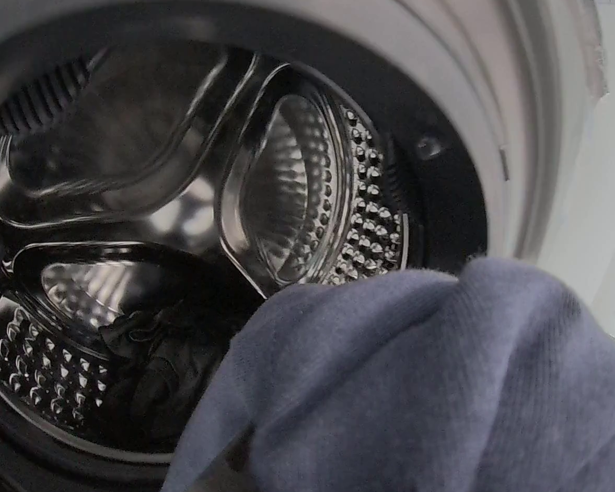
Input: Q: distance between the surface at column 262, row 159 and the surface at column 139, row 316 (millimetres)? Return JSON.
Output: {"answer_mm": 238}
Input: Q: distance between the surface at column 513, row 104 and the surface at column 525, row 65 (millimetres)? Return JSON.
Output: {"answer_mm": 20}
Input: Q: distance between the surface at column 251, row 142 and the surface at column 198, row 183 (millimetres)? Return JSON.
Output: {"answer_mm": 80}
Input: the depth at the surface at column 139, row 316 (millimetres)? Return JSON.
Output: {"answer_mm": 278}
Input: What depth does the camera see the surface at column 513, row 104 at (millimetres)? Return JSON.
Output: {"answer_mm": 91}
